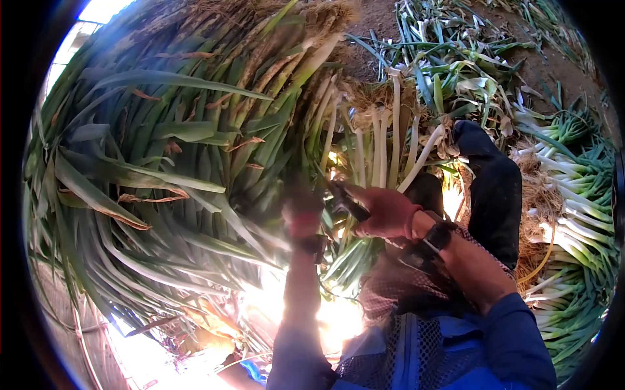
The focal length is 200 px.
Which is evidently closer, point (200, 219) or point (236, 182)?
point (200, 219)

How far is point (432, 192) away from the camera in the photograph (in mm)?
426

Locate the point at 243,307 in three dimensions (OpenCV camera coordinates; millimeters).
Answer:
(-604, 812, 1216)

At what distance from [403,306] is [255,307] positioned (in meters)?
1.27

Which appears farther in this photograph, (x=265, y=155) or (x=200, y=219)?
(x=265, y=155)

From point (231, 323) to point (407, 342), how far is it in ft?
4.97

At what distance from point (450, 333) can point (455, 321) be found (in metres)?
0.04

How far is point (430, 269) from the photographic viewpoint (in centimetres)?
28.5

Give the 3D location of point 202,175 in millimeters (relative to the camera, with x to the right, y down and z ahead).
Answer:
(-235, -42, 327)

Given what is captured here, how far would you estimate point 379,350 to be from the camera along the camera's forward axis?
0.23m

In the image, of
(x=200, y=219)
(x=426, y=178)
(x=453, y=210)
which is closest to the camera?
(x=200, y=219)

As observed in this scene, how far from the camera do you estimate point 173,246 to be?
29.1 cm

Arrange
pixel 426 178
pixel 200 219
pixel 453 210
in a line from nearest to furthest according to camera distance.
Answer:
pixel 200 219 → pixel 426 178 → pixel 453 210

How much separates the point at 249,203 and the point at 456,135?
68.3 centimetres

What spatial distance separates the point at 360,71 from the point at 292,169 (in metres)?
0.67

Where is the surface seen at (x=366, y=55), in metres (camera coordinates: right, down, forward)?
(0.203, -0.715, 0.799)

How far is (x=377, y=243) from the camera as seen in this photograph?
509 millimetres

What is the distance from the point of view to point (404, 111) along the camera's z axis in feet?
1.58

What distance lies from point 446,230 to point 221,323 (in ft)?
5.21

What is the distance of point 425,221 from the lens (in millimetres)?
293

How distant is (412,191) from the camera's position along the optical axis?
0.43m

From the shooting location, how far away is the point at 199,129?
0.29 meters
